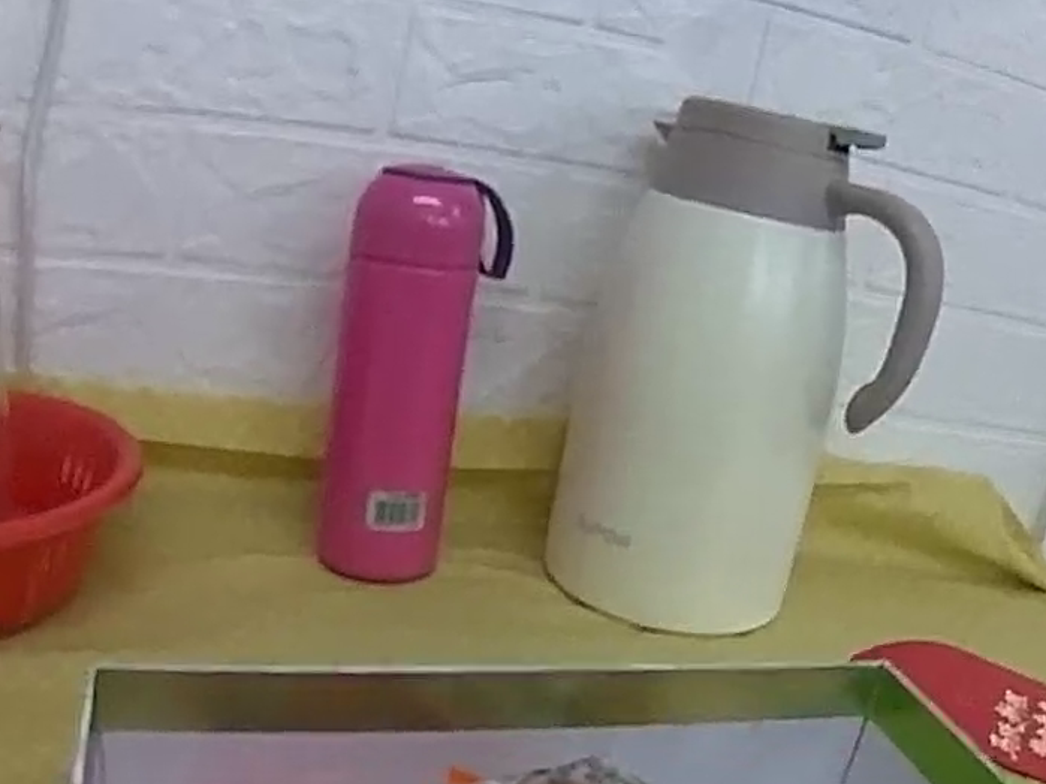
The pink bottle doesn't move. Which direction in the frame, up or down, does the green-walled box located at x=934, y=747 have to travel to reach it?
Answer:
up
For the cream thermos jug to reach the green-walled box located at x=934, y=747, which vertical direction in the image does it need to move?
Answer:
down
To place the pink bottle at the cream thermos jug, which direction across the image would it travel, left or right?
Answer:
right
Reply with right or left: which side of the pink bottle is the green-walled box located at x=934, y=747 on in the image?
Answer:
right
